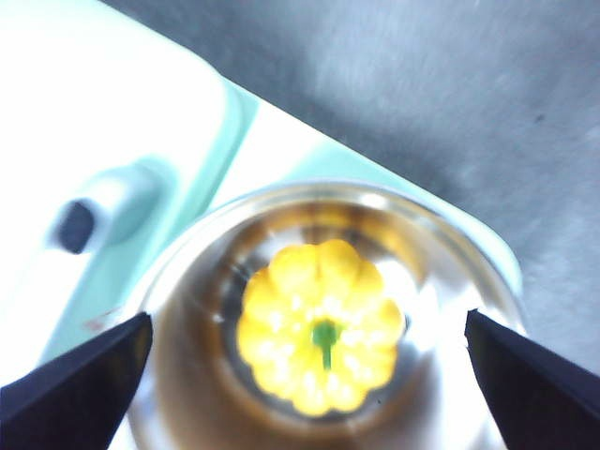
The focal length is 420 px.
The in-plane displacement between the gripper axis and the yellow pumpkin at 321,340 amounts to 0.5cm to the right and 4.4cm down.
From the lens, the yellow pumpkin at 321,340 is about 18.8cm away.
